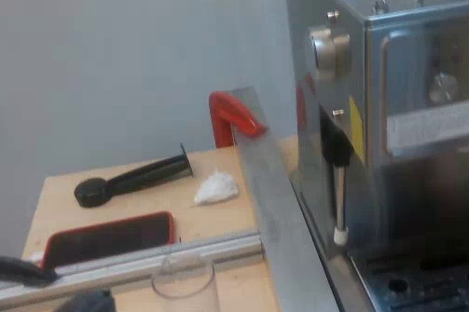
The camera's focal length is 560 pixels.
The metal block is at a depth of 0.590 meters.
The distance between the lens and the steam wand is 0.501 meters.
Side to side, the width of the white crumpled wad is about 0.049 meters.
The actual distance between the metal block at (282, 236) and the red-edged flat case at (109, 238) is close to 0.220 meters.
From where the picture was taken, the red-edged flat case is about 0.669 meters away.
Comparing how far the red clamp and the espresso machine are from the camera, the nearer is the espresso machine.
